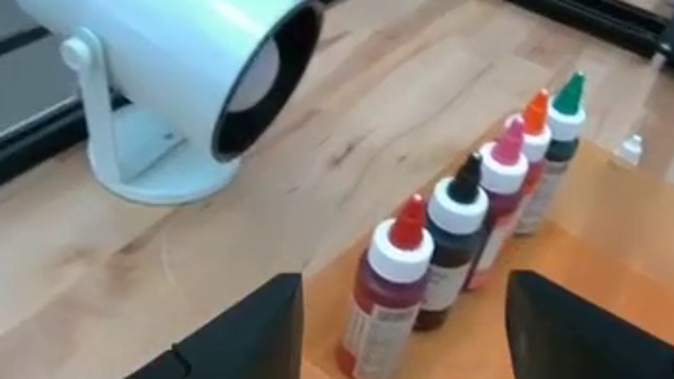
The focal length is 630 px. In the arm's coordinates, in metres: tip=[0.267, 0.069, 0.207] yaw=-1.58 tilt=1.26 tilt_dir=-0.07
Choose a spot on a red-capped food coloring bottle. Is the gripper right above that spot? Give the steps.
Red-capped food coloring bottle: at (393, 268)
Going straight down, the gripper lands: below the image
Offset right in the image ≈ 0.028 m
Offset up in the image ≈ 0.121 m
Image right, in the arm's axes = (cos(yaw), sin(yaw)) = (cos(-1.58), sin(-1.58)) = (-0.009, -1.000)
Image up, in the arm's axes = (-sin(yaw), cos(yaw)) = (1.000, -0.009)
Move = offset right · image right + offset up · image up = 0.028 · (-0.009, -1.000) + 0.121 · (1.000, -0.009) = (0.121, -0.029) m
Target = tip + move = (0.267, 0.069) + (0.121, -0.029) = (0.388, 0.040) m
Length of the move = √(0.121² + (-0.029)²) = 0.124 m
Lined up (within 0.02 m)? 0.124 ≥ 0.02, so no
